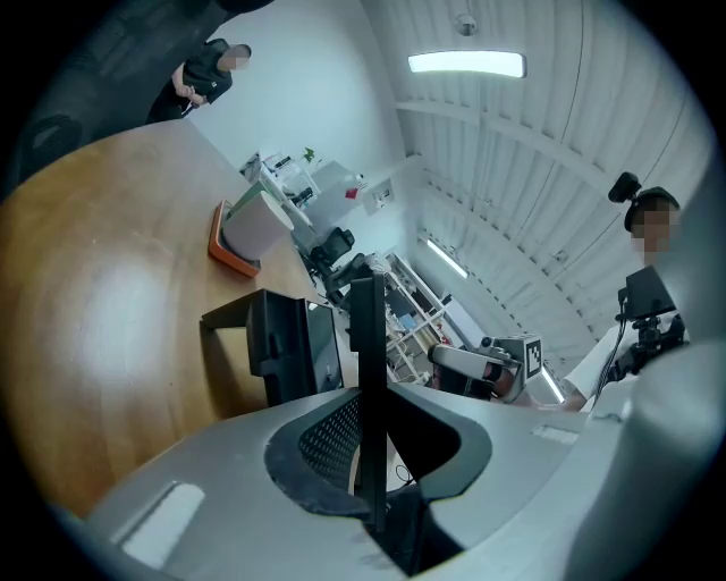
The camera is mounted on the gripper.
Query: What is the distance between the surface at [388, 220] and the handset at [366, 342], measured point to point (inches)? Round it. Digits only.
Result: 135
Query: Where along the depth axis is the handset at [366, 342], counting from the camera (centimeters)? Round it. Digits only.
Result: 10
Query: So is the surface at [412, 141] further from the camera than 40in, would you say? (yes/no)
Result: yes
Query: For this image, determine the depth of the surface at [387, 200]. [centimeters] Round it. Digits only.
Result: 277
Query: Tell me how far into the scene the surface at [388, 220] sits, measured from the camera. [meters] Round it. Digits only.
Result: 3.20
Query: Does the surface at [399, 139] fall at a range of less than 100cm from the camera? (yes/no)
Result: no
